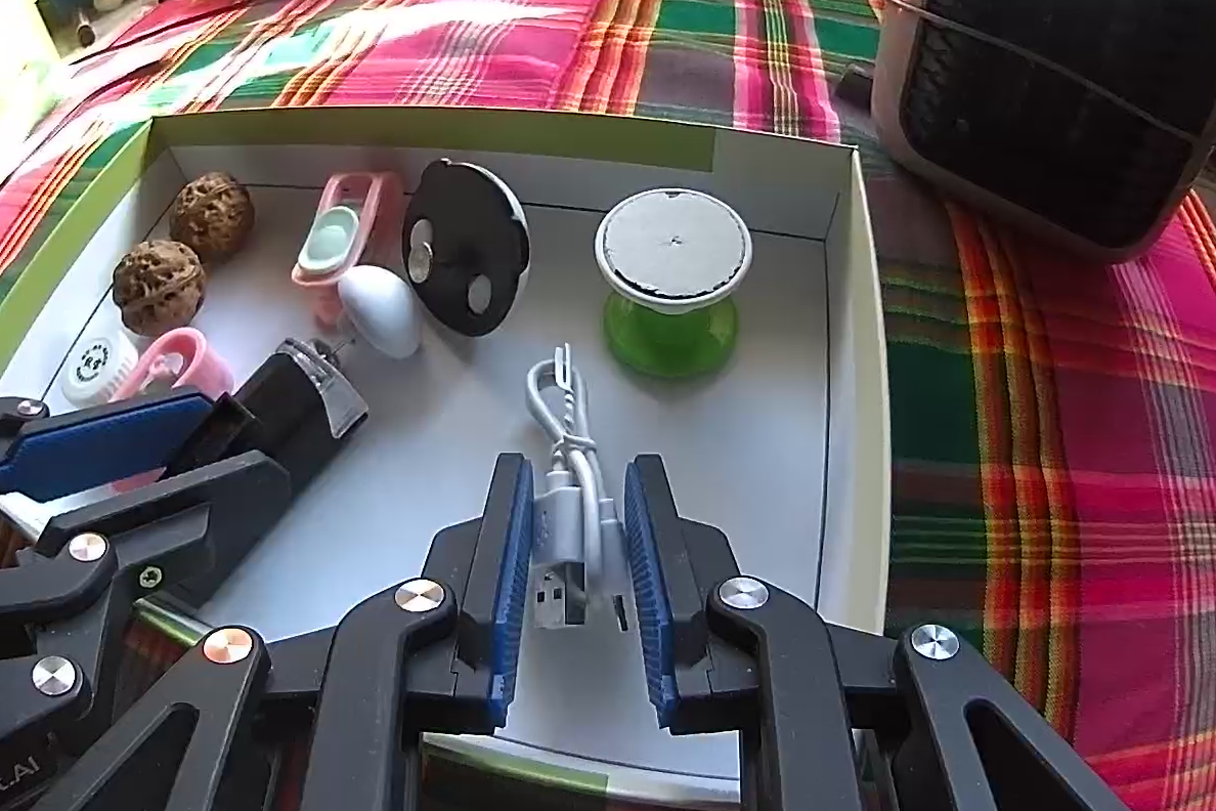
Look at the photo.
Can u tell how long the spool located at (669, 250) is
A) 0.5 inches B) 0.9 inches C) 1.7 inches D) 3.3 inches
C) 1.7 inches

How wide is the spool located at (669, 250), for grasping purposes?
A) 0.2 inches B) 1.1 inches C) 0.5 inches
B) 1.1 inches

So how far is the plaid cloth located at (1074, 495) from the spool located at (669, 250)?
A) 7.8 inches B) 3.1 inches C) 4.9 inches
C) 4.9 inches

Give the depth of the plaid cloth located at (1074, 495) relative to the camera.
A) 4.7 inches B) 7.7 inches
A) 4.7 inches

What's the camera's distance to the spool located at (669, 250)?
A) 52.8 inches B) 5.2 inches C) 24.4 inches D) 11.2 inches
B) 5.2 inches

